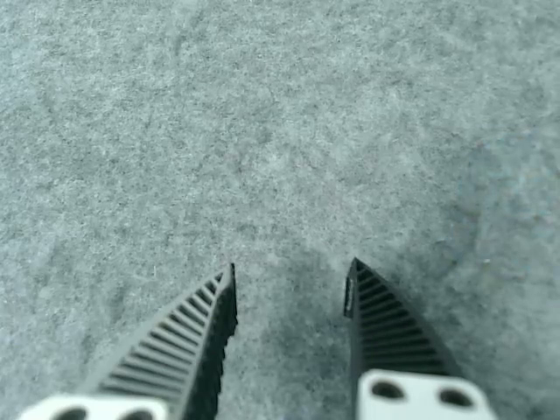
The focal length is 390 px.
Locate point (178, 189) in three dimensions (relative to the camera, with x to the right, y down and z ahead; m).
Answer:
(-0.046, -0.010, 0.178)

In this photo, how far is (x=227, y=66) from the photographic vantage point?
20.0cm

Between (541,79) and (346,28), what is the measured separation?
9.3 cm

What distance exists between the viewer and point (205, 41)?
0.209 metres

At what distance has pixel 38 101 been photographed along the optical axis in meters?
0.206

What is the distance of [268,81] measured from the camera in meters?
0.194

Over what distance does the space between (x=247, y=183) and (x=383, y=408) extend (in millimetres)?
120

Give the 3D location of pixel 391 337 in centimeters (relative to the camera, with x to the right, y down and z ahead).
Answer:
(2.6, 3.0, 9.3)

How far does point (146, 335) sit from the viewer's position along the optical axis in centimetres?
9.3

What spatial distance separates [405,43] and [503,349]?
0.468ft

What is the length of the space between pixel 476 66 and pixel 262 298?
0.144m

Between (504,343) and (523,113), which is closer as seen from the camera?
(504,343)

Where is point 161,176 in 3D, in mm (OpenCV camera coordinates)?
(-54, -16, 182)

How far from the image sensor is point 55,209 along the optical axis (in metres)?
0.182

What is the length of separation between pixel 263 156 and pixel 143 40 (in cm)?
10.0

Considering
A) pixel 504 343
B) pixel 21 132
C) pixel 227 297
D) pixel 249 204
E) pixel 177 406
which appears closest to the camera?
pixel 177 406

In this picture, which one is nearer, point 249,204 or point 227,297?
point 227,297

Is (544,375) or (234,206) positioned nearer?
(544,375)

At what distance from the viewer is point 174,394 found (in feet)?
0.257

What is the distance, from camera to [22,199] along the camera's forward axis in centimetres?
18.6

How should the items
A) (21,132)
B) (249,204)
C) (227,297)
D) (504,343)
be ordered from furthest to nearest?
(21,132) > (249,204) > (504,343) > (227,297)

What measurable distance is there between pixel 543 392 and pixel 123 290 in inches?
6.25

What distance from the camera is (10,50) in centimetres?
22.3
